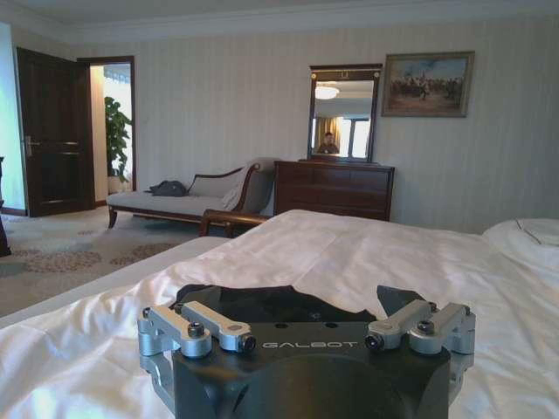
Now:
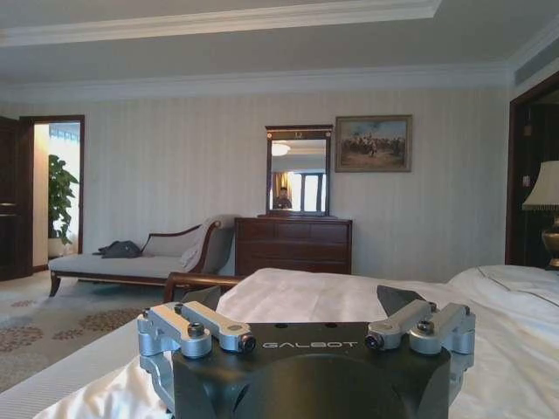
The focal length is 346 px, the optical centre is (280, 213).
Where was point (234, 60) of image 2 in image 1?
out of view
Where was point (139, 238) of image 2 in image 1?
[185, 179]
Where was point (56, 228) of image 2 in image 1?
[114, 167]
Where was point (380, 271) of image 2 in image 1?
[420, 219]
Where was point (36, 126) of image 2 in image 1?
[91, 68]
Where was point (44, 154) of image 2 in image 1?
[100, 96]
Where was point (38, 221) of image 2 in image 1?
[98, 160]
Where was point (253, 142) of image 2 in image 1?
[297, 84]
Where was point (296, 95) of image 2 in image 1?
[344, 31]
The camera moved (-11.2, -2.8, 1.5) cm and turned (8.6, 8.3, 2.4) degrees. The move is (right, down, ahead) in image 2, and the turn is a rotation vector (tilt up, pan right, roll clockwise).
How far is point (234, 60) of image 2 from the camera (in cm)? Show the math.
Same point in image 1: out of view, so can't triangulate
Depth by eye ≈ 333.3 cm
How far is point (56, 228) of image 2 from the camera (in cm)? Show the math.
Same point in image 1: (114, 167)
Lens distortion: small
With the camera's turn undone = (114, 167) rotated by (-8.6, -8.3, -2.4) degrees = (48, 226)
Shift in x = 48 - 56 = -8 px, too small to triangulate
Depth by eye ≈ 479.8 cm
